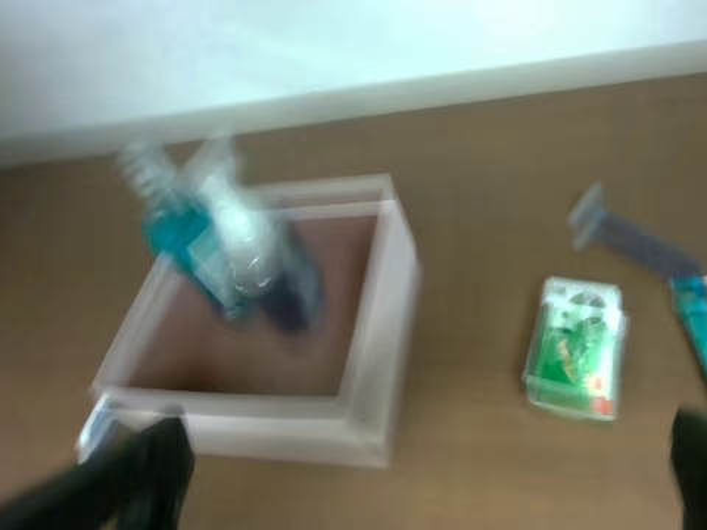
The green packet, length end to end? -> 0.100 meters.
In this image, is the green packet narrower than 0.04 meters? Reply YES or NO. -> NO.
Find the depth of the green packet. -> 0.335 meters.
